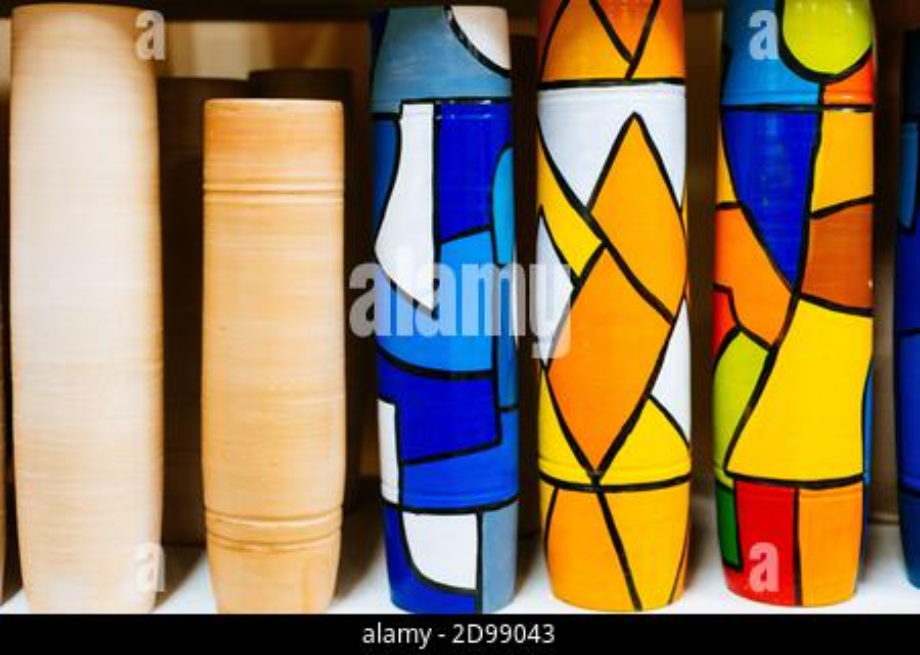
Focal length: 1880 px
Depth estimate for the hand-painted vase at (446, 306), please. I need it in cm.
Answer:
126.8 cm.
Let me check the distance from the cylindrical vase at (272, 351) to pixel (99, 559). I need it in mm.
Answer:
186 mm.
